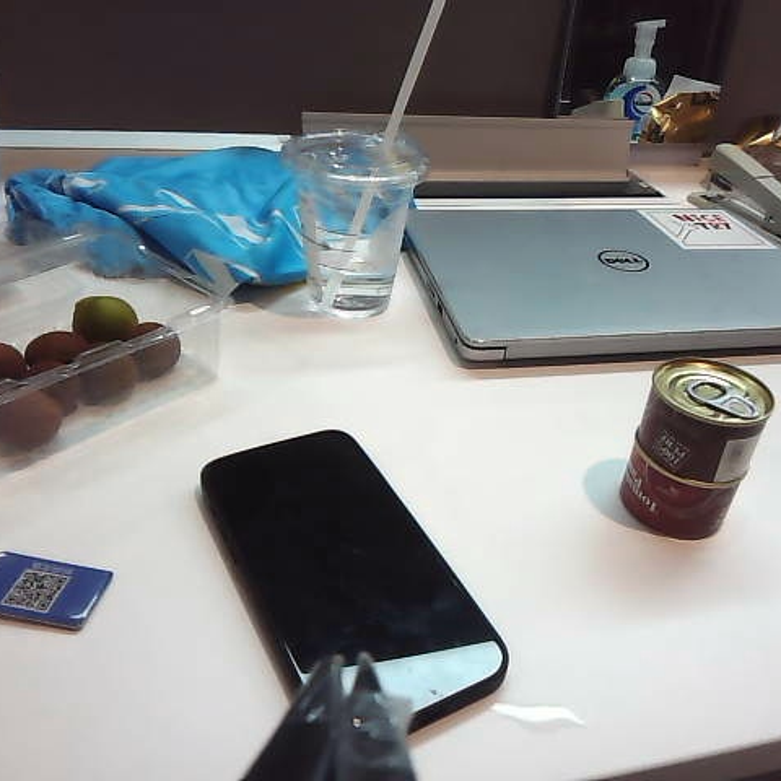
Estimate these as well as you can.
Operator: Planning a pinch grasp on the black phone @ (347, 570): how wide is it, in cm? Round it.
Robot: roughly 8 cm
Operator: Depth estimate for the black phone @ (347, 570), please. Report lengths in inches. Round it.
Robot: roughly 12 in
